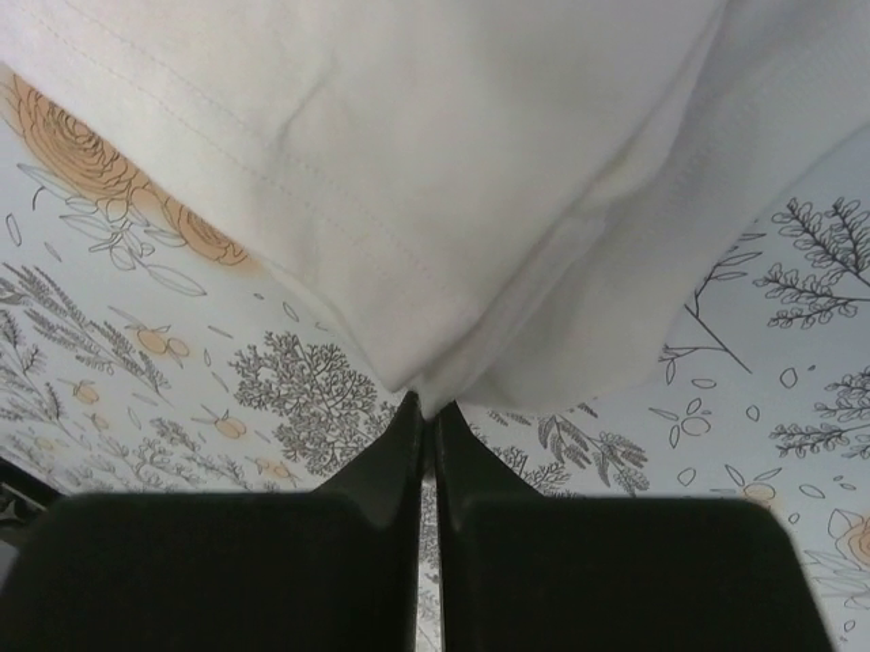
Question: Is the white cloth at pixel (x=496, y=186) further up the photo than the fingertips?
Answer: Yes.

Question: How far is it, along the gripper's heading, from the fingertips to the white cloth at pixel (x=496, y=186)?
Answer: 25 millimeters.

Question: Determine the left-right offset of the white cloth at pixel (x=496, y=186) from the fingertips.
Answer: Right: 16 millimeters.

